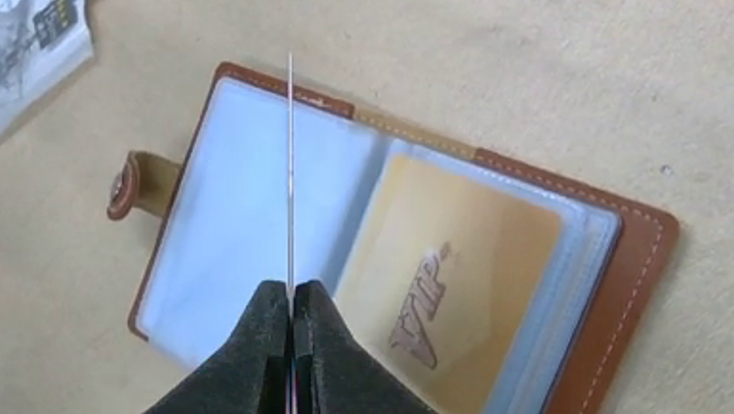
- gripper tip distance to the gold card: 7.1cm
